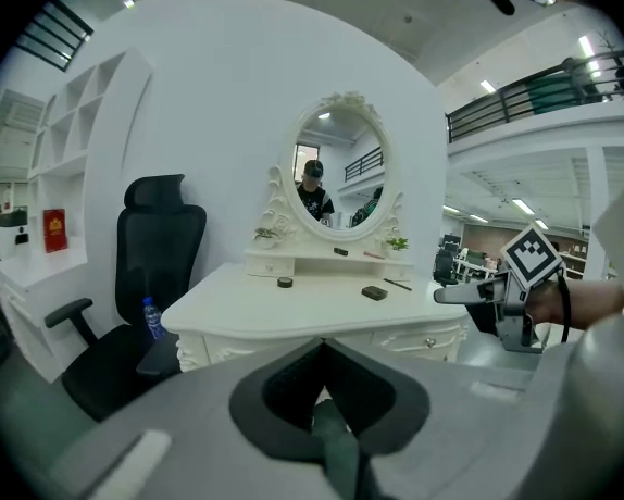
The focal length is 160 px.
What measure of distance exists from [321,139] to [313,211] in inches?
13.41

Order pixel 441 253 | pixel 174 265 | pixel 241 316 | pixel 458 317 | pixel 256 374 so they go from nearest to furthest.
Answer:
1. pixel 256 374
2. pixel 241 316
3. pixel 458 317
4. pixel 174 265
5. pixel 441 253

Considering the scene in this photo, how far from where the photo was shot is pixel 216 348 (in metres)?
0.289

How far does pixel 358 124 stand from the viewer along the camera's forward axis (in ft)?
2.240

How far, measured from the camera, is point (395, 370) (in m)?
0.059

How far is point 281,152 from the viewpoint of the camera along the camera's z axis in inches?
24.17

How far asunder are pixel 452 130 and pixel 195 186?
4.158m

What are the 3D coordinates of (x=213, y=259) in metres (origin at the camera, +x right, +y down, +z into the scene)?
(-0.473, 0.041, 0.727)

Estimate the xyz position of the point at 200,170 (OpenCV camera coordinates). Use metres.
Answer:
(-0.517, -0.373, 0.645)

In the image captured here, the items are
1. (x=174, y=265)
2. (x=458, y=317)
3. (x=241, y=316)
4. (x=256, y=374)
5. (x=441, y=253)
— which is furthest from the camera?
(x=441, y=253)

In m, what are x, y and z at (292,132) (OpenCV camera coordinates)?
(-0.083, -0.491, 0.603)

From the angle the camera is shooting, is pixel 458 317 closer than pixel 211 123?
Yes

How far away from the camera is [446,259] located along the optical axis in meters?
3.466

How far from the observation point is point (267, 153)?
0.675m

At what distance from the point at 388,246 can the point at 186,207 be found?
36.54 inches

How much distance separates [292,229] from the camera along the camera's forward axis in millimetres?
682

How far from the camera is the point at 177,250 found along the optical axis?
22.36 inches

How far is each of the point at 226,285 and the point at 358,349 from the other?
477mm

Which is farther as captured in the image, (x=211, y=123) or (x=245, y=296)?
(x=211, y=123)

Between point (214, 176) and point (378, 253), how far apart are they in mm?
855

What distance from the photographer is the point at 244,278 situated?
1.737 feet

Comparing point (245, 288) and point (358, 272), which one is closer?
point (245, 288)

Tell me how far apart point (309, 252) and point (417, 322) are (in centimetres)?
44.0
